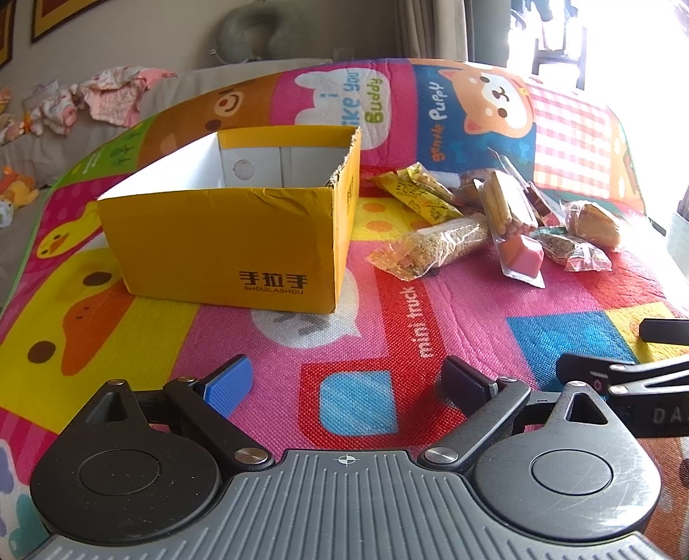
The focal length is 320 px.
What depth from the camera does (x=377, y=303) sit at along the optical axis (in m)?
0.203

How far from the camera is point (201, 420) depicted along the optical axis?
2.82 inches

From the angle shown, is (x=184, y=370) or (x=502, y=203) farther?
(x=502, y=203)

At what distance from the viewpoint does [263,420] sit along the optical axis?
137 millimetres

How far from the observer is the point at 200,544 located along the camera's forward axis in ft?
0.111

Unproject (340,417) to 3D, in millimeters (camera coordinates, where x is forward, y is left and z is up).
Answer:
(139, 2, -60)

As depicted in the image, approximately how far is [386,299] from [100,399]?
6.64 inches

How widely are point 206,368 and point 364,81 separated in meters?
0.409

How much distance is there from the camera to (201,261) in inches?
6.81

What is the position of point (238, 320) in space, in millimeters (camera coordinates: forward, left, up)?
(186, 64, -21)

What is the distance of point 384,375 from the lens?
0.514 feet

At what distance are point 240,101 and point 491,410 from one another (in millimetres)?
457

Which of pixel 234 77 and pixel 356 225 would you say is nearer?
pixel 356 225

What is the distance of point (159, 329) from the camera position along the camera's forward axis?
173mm

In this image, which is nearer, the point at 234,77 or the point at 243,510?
the point at 243,510

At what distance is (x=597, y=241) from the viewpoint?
254 mm

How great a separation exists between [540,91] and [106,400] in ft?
2.001

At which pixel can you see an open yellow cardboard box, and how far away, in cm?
(224,241), 16.4 cm
